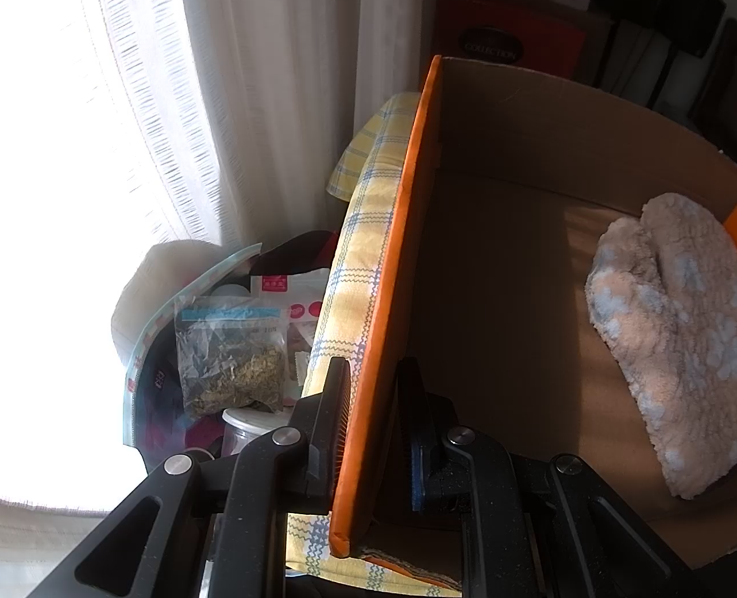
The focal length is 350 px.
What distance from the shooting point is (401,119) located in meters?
0.298

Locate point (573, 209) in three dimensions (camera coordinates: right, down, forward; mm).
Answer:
(155, -66, 226)

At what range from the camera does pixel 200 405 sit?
0.341 meters

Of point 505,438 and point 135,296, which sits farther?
point 135,296

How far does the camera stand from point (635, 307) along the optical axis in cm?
15.0

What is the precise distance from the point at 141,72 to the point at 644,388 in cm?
38.7

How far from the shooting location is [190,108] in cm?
23.9

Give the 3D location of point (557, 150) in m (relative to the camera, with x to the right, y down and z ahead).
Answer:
(0.134, -0.104, 0.206)

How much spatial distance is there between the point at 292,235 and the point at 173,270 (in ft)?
0.585

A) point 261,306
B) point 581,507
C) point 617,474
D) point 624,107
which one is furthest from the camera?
point 261,306

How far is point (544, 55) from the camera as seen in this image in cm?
44.8

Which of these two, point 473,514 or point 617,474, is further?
point 617,474

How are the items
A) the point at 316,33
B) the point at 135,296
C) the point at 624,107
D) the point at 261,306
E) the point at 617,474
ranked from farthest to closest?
1. the point at 261,306
2. the point at 135,296
3. the point at 316,33
4. the point at 624,107
5. the point at 617,474

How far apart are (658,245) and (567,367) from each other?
0.119 meters

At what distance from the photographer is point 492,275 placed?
0.196m

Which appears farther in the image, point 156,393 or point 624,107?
point 156,393

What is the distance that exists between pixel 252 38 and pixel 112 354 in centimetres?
35.8

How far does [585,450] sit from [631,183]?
0.664ft

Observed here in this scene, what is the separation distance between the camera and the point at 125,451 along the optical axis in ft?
0.947

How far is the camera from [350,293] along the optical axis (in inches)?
7.52

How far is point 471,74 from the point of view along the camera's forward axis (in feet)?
0.574

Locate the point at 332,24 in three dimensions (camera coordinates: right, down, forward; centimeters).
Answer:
(-3.6, -26.6, 26.4)

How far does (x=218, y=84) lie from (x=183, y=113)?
0.043 meters
